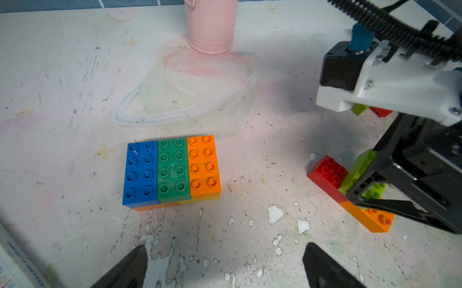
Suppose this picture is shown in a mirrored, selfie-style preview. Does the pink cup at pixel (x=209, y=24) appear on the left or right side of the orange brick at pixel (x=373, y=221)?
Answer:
right
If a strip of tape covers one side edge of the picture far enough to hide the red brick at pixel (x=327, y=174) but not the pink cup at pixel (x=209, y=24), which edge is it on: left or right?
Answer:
right
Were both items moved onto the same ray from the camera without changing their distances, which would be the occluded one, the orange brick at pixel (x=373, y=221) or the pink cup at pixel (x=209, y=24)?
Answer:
the pink cup
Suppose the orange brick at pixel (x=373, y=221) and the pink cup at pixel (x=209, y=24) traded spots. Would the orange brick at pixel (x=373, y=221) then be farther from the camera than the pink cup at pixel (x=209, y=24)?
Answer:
yes
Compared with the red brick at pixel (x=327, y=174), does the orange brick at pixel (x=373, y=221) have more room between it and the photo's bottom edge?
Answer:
no
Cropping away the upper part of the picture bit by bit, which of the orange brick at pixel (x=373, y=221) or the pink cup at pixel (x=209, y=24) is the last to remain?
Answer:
the orange brick
